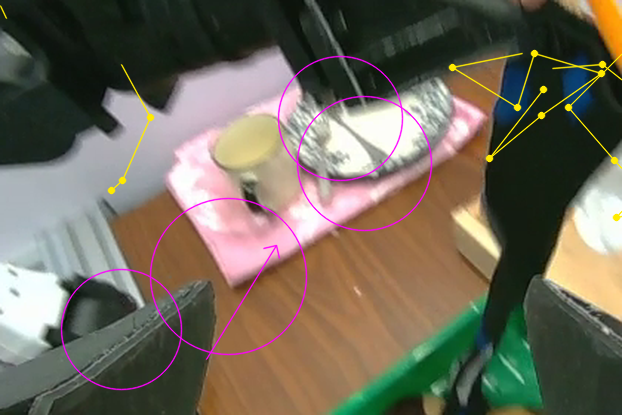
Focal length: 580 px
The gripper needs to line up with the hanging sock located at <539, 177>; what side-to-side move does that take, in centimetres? 8.4 centimetres to the right.
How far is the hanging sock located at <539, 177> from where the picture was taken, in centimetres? 28.8 centimetres.
